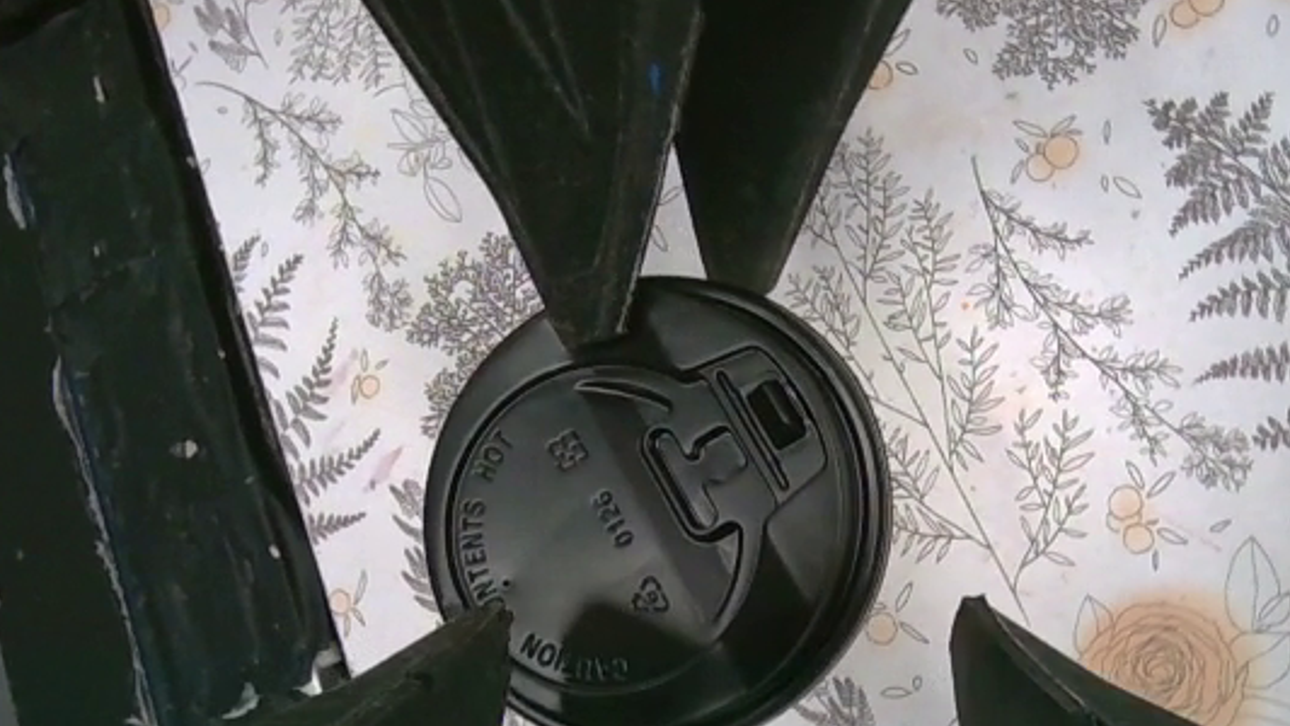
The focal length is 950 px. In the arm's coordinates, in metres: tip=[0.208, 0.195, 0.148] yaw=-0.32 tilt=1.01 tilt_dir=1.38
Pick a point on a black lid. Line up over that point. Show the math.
Black lid: pixel (657, 506)
Going straight down, the gripper lands at: (750, 628)
Gap right in the image ≈ -0.017 m
Gap up in the image ≈ 0.022 m
Image right, in the arm's axes = (cos(yaw), sin(yaw)) = (cos(-0.32), sin(-0.32)) = (0.949, -0.315)
Image up, in the arm's axes = (-sin(yaw), cos(yaw)) = (0.315, 0.949)
Move = gap right × image right + gap up × image up = -0.017 × (0.949, -0.315) + 0.022 × (0.315, 0.949) = (-0.009, 0.026) m
Target = tip + move = (0.208, 0.195) + (-0.009, 0.026) = (0.199, 0.221) m
Length of the move = √((-0.009)² + 0.026²) = 0.028 m
Lined up before the move (within 0.02 m)? 0.028 ≥ 0.02, so no
